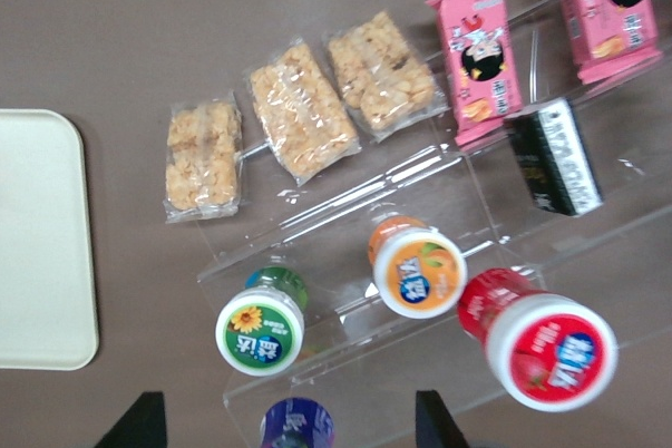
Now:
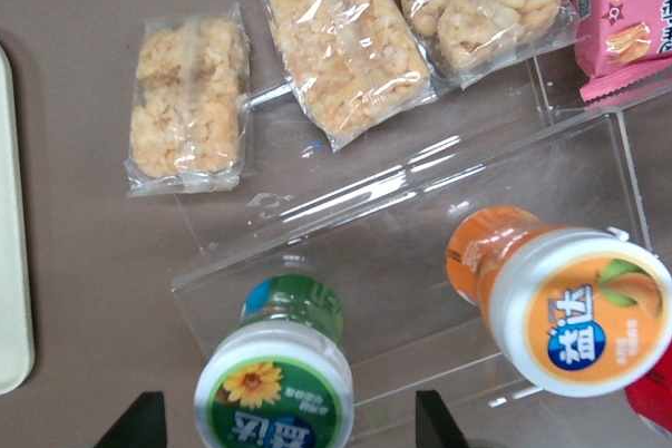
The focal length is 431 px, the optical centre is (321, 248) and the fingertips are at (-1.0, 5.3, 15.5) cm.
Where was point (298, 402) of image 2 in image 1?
[271, 328]
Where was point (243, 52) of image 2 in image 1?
[237, 124]
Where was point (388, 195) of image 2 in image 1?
[334, 212]
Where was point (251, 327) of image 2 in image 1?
[246, 290]
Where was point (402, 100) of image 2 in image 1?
[340, 152]
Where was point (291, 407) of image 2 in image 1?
[267, 331]
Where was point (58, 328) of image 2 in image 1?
[115, 320]
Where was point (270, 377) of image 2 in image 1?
[255, 314]
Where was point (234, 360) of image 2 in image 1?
[236, 306]
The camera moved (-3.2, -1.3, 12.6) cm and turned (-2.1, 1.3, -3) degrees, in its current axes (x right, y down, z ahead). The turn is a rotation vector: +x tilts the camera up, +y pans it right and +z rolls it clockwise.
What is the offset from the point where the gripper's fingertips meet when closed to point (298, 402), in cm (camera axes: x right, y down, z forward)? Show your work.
In image 1: (271, 328)
Lens distortion: small
Without the rotation = (271, 328) rotated by (2.1, -1.3, 3) degrees = (258, 309)
Shift in y = 309 - 402 = -93 px
Pixels from centre = 309 - 248 = 61 px
Depth = (focal length * move down - pixels from centre * move ahead) / shift = (431 * (-1.3) - 61 * 12.6) / (-93) = (-560.3 - 768.6) / (-93) = -1328.9 / (-93) = 14.3 cm
Right of the camera = (x - centre x) * depth / focal length = (298 - 321) * 14.3 / 431 = -0.8 cm
Down from the camera = (y - centre y) * depth / focal length = (402 - 248) * 14.3 / 431 = 5.1 cm
Offset = (right, down, depth) - fingertips = (-0.8, 5.1, 14.3) - (-1.0, 5.3, 15.5) = (0.2, -0.2, -1.2) cm
Would closing now pinch that exact spot? yes
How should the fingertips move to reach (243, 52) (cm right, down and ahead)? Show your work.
In image 1: (237, 124)
Lens distortion: small
Without the rotation = (237, 124) rotated by (2.1, -1.3, 3) degrees = (233, 102)
Shift in y = 102 - 52 = 50 px
Pixels from centre = 102 - 248 = -146 px
Depth = (focal length * move down - pixels from centre * move ahead) / shift = (431 * (-1.3) - (-146) * 12.6) / 50 = (-560.3 - (-1839.6)) / 50 = 1279.3 / 50 = 25.6 cm
Right of the camera = (x - centre x) * depth / focal length = (243 - 321) * 25.6 / 431 = -4.6 cm
Down from the camera = (y - centre y) * depth / focal length = (52 - 248) * 25.6 / 431 = -11.6 cm
Offset = (right, down, depth) - fingertips = (-4.6, -11.6, 25.6) - (-1.0, 5.3, 15.5) = (-3.6, -16.9, 10.1) cm
Would closing now pinch that exact spot? no
